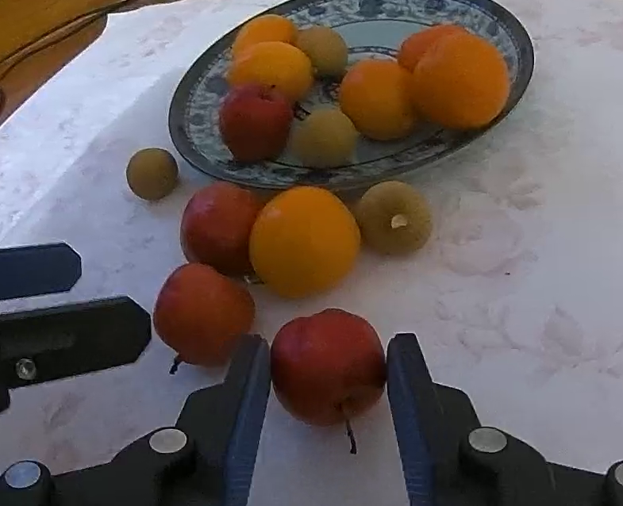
The spot at (440, 22) vs the spot at (535, 298): is the first one farther from the camera? Reply YES or NO.
=> YES
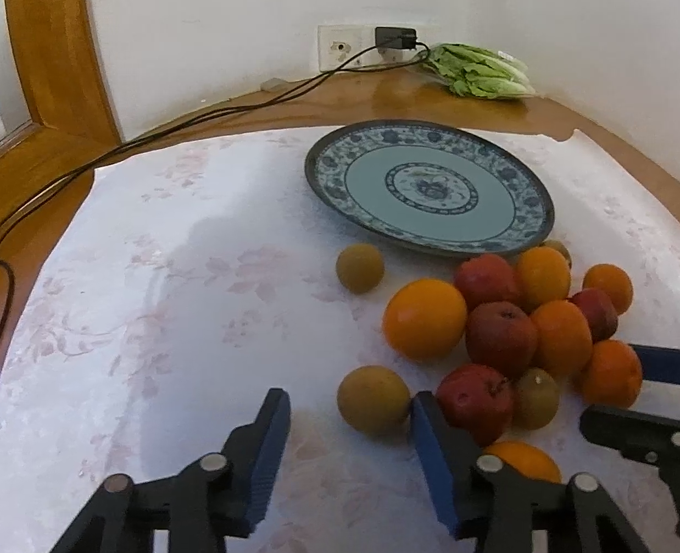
The spot at (66, 253) vs the spot at (102, 117): is the first one farther from the camera? Reply YES or NO.
=> NO
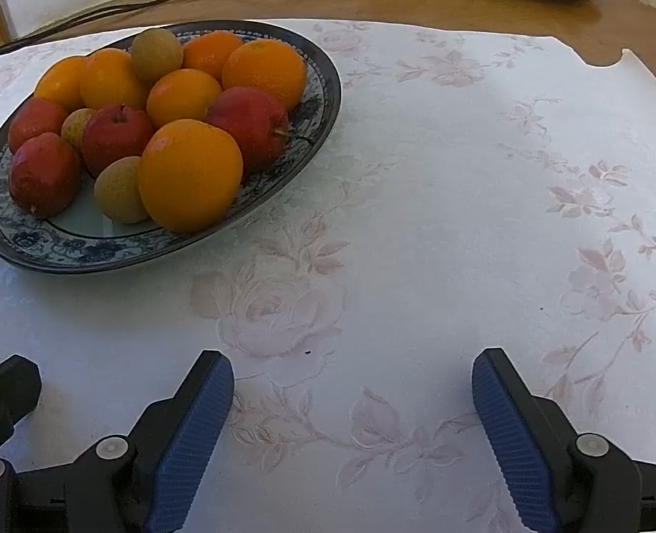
The spot at (92, 473) vs the spot at (351, 227): is the first one farther from the camera? Reply YES or NO.
=> NO
